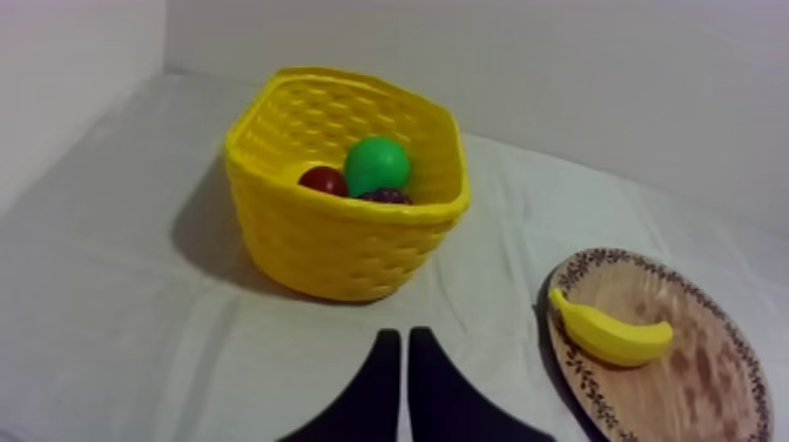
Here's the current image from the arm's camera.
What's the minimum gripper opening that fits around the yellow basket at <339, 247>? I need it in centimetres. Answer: 17.6 centimetres
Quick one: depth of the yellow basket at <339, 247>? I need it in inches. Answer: 11.9 inches
